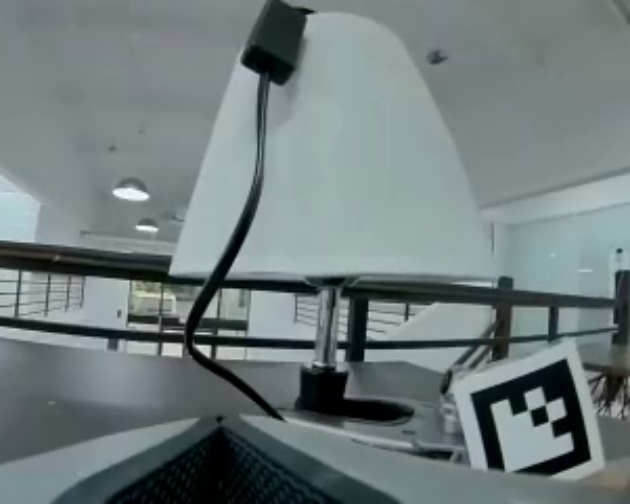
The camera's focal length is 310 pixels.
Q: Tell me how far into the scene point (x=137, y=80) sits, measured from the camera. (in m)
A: 3.639 m.
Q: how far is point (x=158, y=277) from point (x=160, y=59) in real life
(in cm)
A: 383.9 cm.
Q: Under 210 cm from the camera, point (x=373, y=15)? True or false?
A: False.
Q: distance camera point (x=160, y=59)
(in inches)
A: 132.0 in.
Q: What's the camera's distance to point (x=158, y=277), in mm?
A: 873 mm.
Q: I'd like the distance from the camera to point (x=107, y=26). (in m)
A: 2.645 m.
